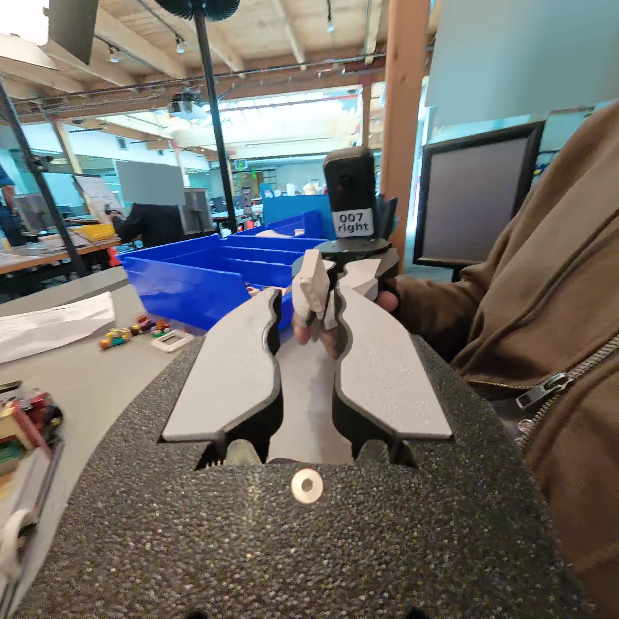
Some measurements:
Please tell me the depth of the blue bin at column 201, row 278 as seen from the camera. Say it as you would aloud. Thirty-two centimetres.
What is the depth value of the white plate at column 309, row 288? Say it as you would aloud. Fourteen centimetres.
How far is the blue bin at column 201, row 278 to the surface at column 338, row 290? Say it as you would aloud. Twenty-five centimetres.
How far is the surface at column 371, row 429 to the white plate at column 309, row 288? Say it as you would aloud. Nine centimetres.
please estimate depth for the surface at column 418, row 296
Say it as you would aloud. Thirty-two centimetres.
